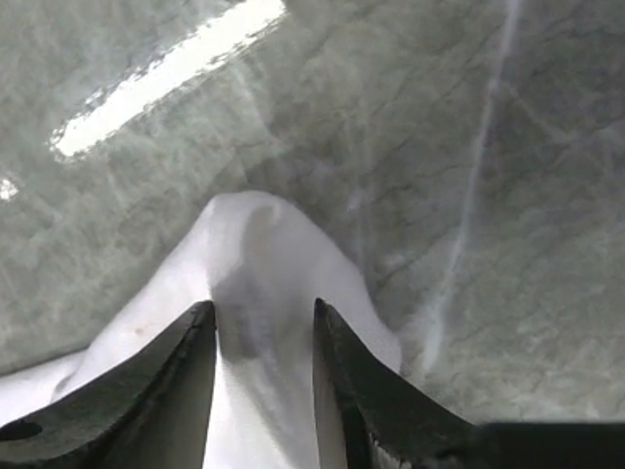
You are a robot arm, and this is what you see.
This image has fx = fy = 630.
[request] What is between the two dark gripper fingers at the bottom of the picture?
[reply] It is a piece of white fabric.
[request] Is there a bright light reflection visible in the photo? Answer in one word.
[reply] Yes
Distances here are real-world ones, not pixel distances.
[request] Say how far the spot at (227,120) is from the spot at (334,7).
[reply] about 1.5 inches
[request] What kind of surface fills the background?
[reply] A shiny grey marbled surface
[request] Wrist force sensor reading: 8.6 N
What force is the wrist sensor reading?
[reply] 8.6 N
